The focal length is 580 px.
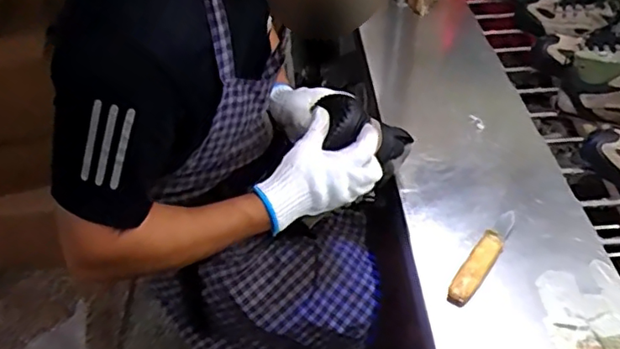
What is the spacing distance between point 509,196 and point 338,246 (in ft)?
0.86

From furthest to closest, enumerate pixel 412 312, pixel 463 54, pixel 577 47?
pixel 463 54
pixel 577 47
pixel 412 312

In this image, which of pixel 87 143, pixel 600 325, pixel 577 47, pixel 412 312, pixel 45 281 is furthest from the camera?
pixel 45 281

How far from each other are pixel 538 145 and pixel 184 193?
0.55 m

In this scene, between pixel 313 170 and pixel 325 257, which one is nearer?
pixel 313 170

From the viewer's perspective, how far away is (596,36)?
105.3cm

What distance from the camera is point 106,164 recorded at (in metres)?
0.60

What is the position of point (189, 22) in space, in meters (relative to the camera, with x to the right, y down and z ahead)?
(-0.136, -0.172, 0.654)

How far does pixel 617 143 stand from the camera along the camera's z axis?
2.830ft

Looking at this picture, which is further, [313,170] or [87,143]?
[313,170]

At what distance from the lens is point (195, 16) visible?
25.77 inches

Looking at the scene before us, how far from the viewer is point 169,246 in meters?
0.65

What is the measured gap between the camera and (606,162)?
2.856 feet

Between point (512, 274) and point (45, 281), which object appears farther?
point (45, 281)

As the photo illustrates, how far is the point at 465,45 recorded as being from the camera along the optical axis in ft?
4.20

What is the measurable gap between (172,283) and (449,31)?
3.050 ft

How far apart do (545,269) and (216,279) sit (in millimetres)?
451

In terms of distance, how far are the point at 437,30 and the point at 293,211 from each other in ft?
2.71

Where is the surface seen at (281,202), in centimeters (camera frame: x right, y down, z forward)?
(-3.6, 3.5, 71.9)

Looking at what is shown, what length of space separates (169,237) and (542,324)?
1.420 feet

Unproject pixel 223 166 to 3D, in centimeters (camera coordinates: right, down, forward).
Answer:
(-12.0, -1.1, 80.7)

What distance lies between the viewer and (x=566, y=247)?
0.74 metres

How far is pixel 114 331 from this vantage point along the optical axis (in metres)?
1.57
